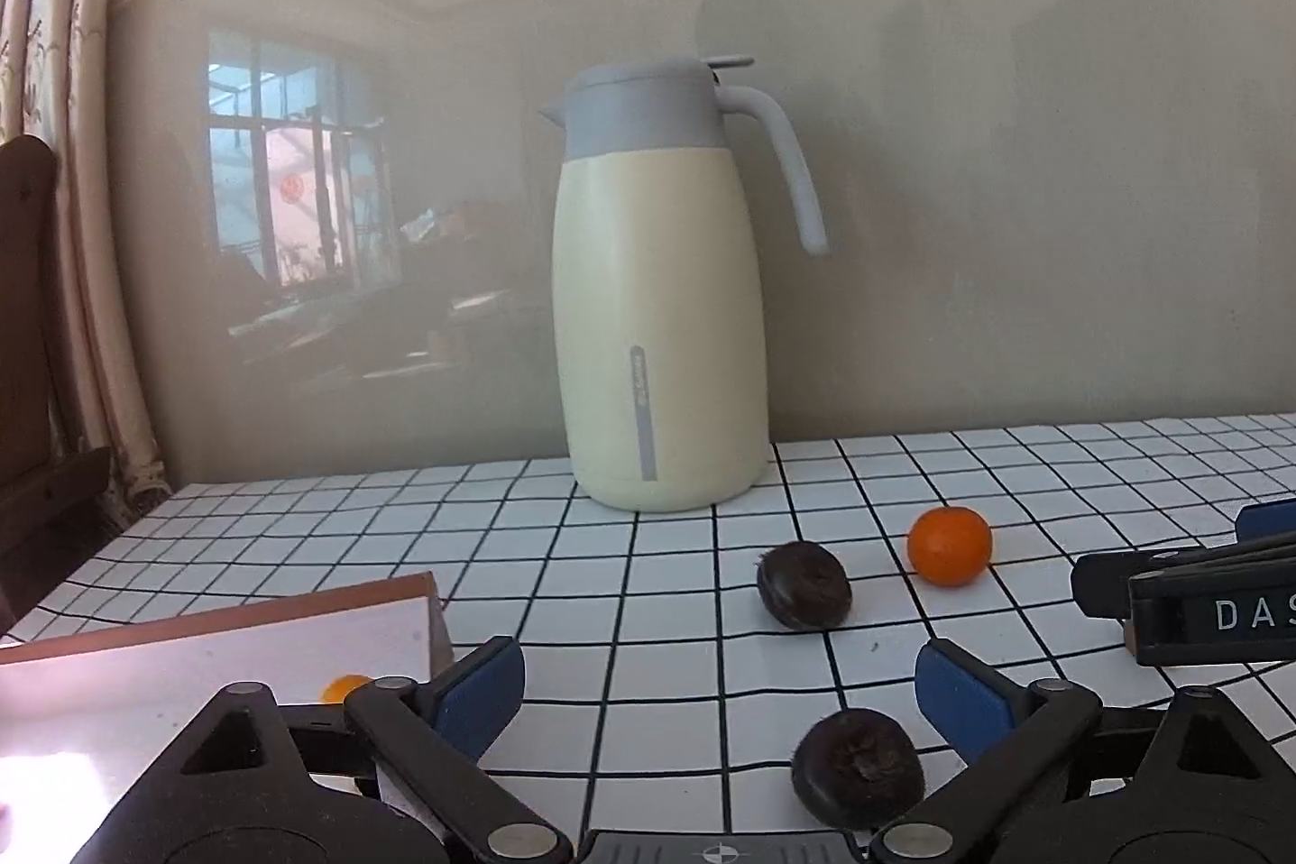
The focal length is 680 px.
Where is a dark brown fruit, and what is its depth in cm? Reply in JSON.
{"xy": [804, 583], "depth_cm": 28.5}
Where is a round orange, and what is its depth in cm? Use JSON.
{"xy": [949, 543], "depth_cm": 30.4}
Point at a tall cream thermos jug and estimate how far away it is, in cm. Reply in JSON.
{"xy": [654, 253], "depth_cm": 35.3}
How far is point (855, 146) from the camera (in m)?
0.452
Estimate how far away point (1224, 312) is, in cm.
49.5
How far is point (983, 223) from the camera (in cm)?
47.3
